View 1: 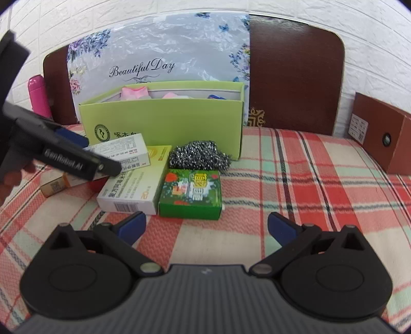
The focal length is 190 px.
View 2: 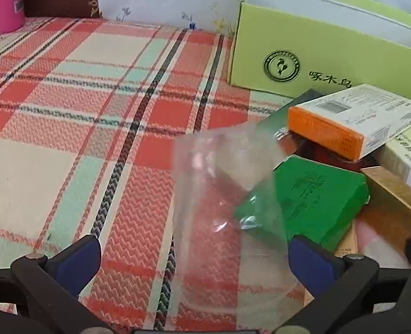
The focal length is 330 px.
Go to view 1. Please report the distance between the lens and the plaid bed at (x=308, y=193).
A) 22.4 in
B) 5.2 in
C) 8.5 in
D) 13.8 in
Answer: C)
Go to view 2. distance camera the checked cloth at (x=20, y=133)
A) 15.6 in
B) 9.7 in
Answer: B)
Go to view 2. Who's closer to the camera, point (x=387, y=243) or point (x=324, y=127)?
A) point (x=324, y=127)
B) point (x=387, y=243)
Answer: B)
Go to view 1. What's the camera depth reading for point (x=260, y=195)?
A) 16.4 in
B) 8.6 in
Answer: B)
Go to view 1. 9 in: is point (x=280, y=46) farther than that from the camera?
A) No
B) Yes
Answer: B)
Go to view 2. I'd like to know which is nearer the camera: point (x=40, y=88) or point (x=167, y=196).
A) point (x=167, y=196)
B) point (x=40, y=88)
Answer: A)
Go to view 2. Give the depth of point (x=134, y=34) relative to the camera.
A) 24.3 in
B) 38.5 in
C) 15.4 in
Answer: C)
